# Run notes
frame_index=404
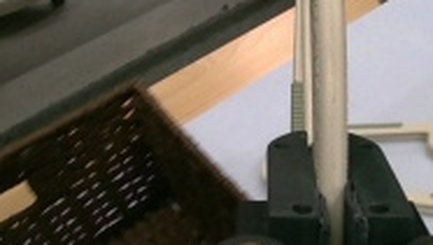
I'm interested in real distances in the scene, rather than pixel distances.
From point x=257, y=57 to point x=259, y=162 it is 17.4 centimeters.
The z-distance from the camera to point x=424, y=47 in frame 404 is 51.1 centimeters.
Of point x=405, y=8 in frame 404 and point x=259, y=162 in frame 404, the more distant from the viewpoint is point x=405, y=8 in frame 404.
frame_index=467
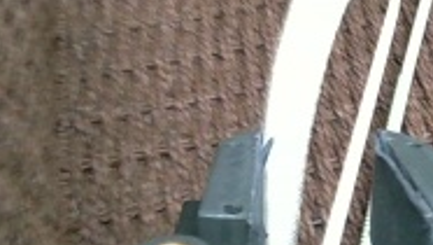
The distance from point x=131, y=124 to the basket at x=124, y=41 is 5.2 centimeters.
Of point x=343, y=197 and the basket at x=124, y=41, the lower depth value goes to point x=343, y=197.
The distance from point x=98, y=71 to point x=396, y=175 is 20.3 centimeters.
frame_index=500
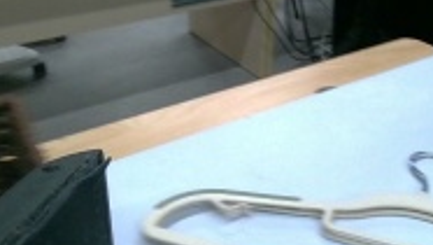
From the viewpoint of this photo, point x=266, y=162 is 48.6 centimeters away.
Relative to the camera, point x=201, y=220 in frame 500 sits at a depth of 41.7 centimeters.
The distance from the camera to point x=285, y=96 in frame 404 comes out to 49.2 centimeters.
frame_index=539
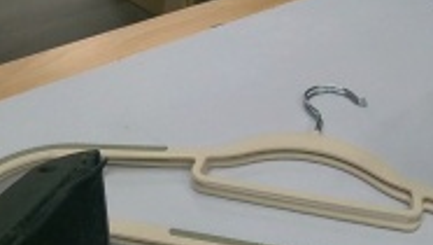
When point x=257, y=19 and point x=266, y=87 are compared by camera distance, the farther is point x=257, y=19.
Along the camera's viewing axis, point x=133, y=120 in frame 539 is 41.0 centimeters out.
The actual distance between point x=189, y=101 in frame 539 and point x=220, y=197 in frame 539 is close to 11.7 centimeters.
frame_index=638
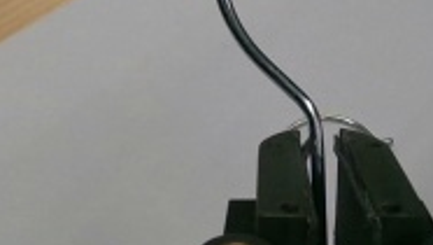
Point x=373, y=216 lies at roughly 7.7 centimeters from the camera.
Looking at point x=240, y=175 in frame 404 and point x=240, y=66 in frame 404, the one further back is point x=240, y=66 in frame 404.
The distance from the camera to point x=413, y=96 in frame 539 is 43.4 centimeters.
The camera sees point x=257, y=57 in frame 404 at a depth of 57.6 centimeters.
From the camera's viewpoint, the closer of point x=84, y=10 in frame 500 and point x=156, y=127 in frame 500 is point x=156, y=127 in frame 500.
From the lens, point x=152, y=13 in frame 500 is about 162.2 centimeters away.
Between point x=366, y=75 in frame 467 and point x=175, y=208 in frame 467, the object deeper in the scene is point x=366, y=75 in frame 467.
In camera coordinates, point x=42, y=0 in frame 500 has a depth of 144.6 centimeters.
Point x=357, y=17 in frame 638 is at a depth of 27.4 centimeters.
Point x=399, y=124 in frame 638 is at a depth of 22.6 centimeters.
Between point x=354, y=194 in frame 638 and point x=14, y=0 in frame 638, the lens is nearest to point x=354, y=194 in frame 638.
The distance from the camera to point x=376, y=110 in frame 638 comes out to 23.2 centimeters.
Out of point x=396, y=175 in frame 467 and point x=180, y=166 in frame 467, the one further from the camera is point x=180, y=166 in frame 467.
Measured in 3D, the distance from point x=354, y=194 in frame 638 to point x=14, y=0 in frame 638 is 30.4 centimeters.
